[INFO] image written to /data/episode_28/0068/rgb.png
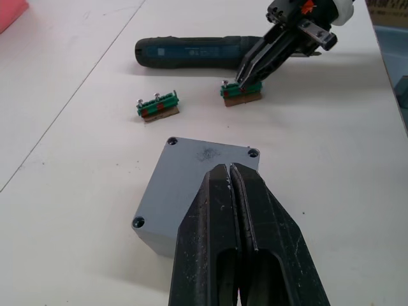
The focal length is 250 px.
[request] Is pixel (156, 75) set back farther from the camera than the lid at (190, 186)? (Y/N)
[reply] Y
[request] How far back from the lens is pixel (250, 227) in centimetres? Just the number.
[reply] 6.2
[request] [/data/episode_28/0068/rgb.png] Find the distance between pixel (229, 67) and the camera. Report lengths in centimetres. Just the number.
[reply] 31.9
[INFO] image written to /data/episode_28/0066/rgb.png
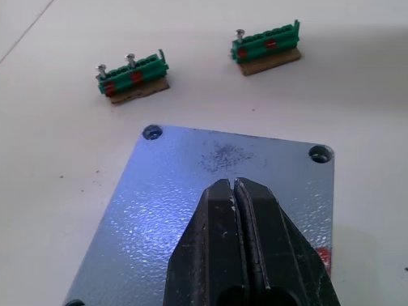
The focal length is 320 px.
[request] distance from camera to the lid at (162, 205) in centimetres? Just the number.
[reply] 10.6
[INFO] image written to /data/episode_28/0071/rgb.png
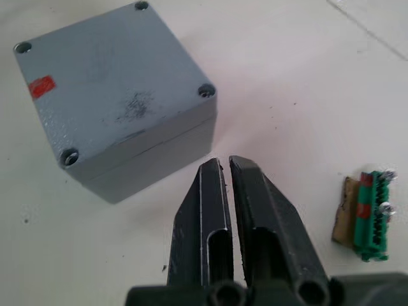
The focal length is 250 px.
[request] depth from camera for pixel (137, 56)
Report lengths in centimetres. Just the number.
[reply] 10.6
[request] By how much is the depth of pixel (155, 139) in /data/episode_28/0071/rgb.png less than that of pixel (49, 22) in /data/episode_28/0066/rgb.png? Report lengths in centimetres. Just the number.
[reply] 18.7
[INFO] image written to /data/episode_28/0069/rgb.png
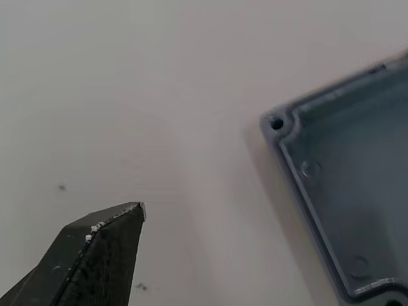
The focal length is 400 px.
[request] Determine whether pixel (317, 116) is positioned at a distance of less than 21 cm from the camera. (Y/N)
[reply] Y
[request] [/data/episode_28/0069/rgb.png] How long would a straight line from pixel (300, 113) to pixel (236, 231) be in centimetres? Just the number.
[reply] 4.6
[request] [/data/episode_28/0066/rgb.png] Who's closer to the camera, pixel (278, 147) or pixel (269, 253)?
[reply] pixel (269, 253)
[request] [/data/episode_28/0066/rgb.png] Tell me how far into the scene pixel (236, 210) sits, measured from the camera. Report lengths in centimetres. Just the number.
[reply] 7.8
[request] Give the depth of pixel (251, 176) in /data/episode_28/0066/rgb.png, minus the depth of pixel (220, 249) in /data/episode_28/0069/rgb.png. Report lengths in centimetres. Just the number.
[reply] -2.6
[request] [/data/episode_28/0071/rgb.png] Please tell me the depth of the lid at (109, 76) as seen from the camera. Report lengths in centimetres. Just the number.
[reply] 10.0
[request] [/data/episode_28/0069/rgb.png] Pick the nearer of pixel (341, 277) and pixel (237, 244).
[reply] pixel (341, 277)
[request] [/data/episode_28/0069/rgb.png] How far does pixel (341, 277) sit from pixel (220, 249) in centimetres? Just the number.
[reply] 4.3
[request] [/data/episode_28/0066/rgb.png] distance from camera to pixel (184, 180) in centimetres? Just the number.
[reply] 11.1
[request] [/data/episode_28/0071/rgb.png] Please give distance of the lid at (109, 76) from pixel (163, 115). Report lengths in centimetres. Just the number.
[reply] 2.8
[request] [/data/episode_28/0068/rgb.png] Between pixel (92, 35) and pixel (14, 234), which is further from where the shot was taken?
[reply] pixel (92, 35)
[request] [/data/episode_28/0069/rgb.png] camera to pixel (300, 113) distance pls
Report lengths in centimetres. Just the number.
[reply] 12.9
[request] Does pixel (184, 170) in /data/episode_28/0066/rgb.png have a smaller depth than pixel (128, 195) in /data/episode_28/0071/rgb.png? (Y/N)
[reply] Y
